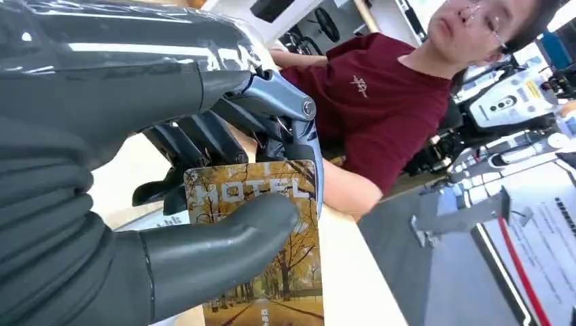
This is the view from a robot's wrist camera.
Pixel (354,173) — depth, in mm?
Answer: Looks like 614 mm.
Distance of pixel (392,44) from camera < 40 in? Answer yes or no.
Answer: Yes
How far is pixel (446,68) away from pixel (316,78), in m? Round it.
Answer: Around 0.30 m.
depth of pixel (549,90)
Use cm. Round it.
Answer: I'd say 149 cm.
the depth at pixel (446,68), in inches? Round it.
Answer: It's 25 in away.
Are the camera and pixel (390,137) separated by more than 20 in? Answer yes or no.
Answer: Yes
